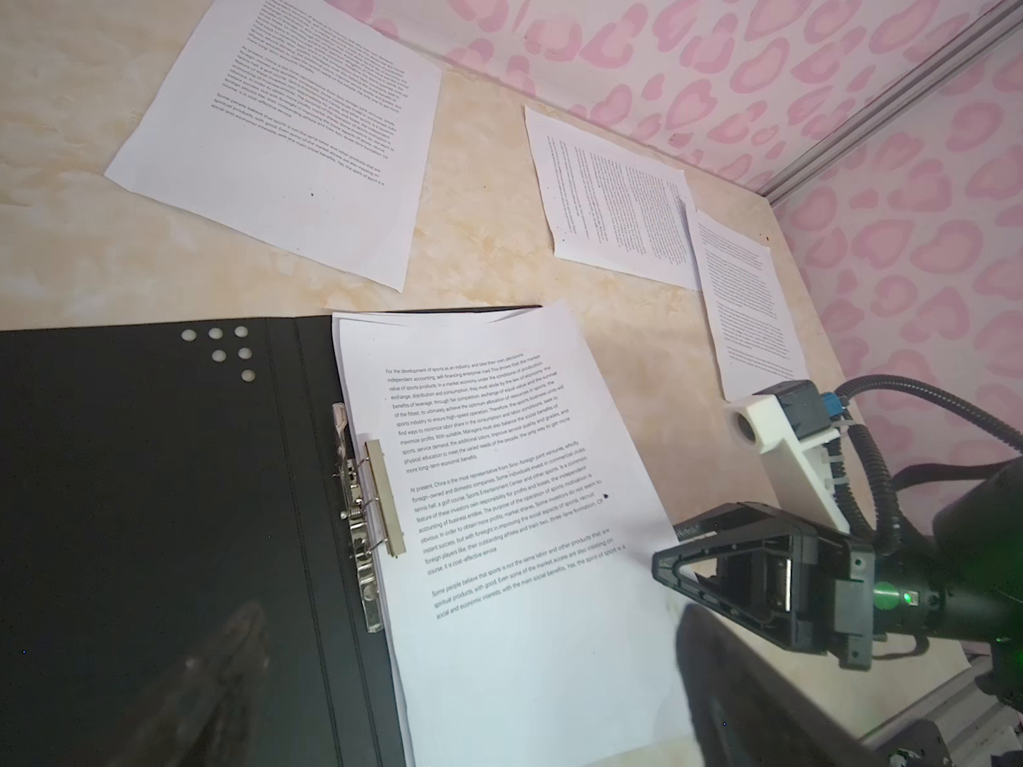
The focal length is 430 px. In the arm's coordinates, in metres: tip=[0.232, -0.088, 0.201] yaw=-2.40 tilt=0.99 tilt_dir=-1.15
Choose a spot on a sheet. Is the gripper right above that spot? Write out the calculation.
Sheet: at (281, 137)
Going straight down, the gripper lands at: (319, 615)
Error right in the picture ≈ -0.078 m
Error up in the picture ≈ 0.334 m
Picture right, in the arm's axes = (cos(yaw), sin(yaw)) = (cos(-2.40), sin(-2.40)) = (-0.737, -0.675)
Picture up, in the arm's axes = (-sin(yaw), cos(yaw)) = (0.675, -0.737)
Move = error right × picture right + error up × picture up = -0.078 × (-0.737, -0.675) + 0.334 × (0.675, -0.737) = (0.283, -0.194) m
Target = tip + move = (0.232, -0.088) + (0.283, -0.194) = (0.515, -0.282) m
Distance to move = √(0.283² + (-0.194)²) = 0.343 m
Lined up (within 0.02 m)? 0.343 ≥ 0.02, so no
